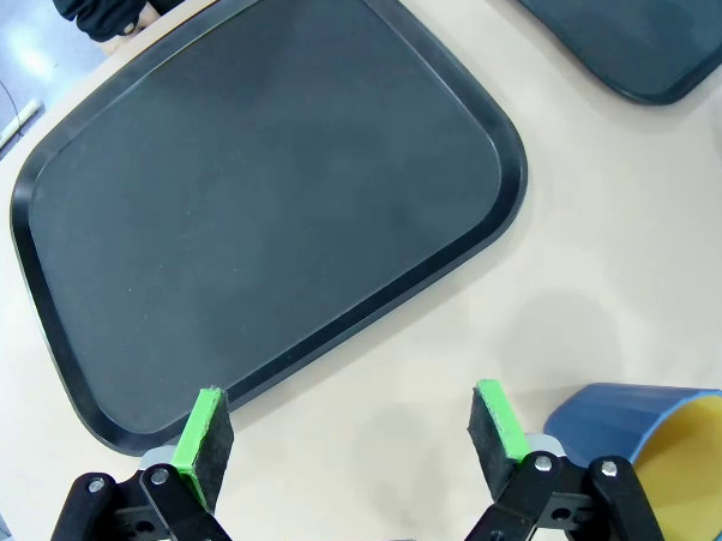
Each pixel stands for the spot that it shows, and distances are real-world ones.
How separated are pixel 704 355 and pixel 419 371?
0.206 meters

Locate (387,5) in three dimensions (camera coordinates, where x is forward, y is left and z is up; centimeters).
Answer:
(27.1, -2.0, 18.9)

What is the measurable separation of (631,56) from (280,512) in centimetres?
41.0

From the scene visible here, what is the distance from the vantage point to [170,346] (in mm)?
259

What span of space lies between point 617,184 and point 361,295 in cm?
18.5

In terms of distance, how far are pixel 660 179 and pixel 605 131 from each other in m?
0.053

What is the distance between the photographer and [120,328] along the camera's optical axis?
0.865ft

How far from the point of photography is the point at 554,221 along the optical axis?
0.252m

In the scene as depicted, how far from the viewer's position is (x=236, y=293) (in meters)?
0.260

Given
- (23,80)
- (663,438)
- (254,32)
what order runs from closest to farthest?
1. (663,438)
2. (254,32)
3. (23,80)

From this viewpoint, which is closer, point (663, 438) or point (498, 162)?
point (663, 438)

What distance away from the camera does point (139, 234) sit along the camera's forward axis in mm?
271

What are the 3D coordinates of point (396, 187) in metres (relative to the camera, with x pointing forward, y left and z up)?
(0.260, -0.022, 0.050)

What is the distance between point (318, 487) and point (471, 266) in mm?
163

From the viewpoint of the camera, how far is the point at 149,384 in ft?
0.841

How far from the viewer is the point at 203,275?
0.263 m

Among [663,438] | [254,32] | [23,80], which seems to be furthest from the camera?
[23,80]

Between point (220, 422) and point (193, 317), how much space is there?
151 mm

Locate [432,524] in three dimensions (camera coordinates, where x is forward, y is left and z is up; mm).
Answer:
(234, -45, -156)

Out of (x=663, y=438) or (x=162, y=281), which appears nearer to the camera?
(x=663, y=438)

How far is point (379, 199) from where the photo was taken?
260mm

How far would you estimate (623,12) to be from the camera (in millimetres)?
266

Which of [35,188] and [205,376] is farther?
[35,188]
